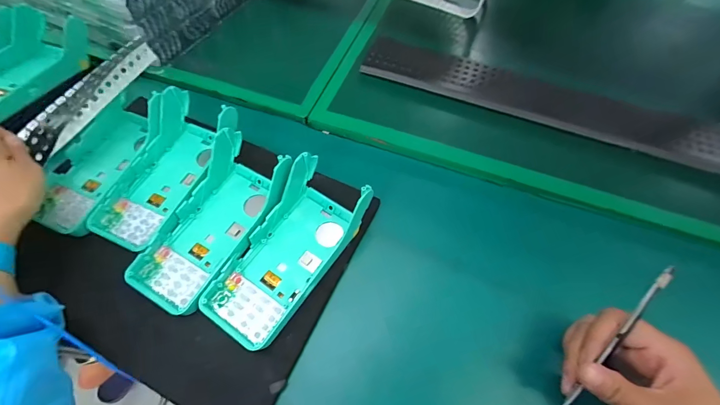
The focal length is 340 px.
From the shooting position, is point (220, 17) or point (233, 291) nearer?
point (233, 291)

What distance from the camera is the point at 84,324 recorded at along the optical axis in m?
0.295

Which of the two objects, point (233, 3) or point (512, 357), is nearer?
point (512, 357)

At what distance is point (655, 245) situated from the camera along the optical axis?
0.339 m

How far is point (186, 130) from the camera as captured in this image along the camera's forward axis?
1.322 ft

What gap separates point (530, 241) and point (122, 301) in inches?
16.00

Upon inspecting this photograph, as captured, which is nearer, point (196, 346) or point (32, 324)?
point (32, 324)

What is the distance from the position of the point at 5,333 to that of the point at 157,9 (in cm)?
39.0

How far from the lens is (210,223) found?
0.344 metres

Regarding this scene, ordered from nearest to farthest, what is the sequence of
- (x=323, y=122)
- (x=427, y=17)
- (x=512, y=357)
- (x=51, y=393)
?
1. (x=51, y=393)
2. (x=512, y=357)
3. (x=323, y=122)
4. (x=427, y=17)

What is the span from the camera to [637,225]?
0.340 metres

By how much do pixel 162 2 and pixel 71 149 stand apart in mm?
216

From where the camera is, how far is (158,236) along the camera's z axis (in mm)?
325

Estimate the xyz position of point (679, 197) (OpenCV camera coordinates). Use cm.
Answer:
(38.0, -0.6, 39.9)

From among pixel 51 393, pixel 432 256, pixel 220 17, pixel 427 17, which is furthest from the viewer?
pixel 427 17

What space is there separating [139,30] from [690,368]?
62.0 centimetres

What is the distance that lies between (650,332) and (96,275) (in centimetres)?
45.5

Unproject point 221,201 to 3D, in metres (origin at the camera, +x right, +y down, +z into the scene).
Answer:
(-0.147, -0.001, 0.355)

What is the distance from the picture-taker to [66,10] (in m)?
0.440

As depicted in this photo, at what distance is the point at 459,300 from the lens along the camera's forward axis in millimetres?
360

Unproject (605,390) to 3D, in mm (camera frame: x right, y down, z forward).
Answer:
(165, 126, 226)

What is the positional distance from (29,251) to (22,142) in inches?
4.18

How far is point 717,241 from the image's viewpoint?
0.332 m
